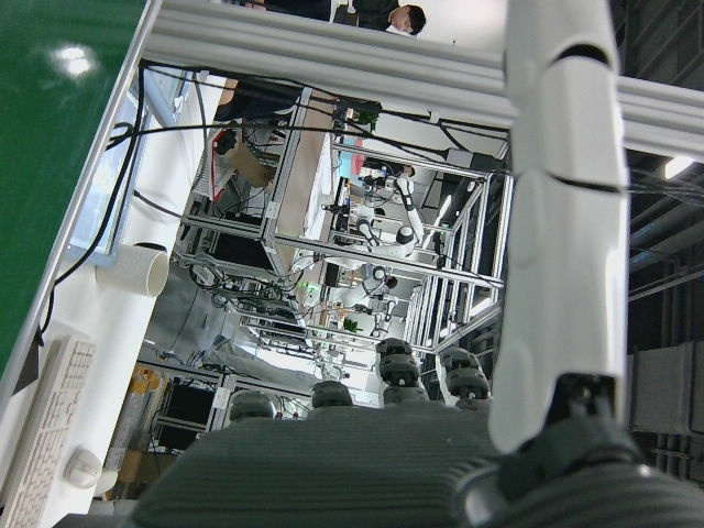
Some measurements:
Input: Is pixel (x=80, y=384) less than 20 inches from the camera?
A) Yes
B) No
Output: B
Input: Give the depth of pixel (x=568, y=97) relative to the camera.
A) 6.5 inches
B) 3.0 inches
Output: A
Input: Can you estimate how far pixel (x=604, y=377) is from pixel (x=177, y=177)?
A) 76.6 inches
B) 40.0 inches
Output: B
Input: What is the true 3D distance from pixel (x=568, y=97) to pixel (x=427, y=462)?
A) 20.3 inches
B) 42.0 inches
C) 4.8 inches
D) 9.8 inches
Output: C
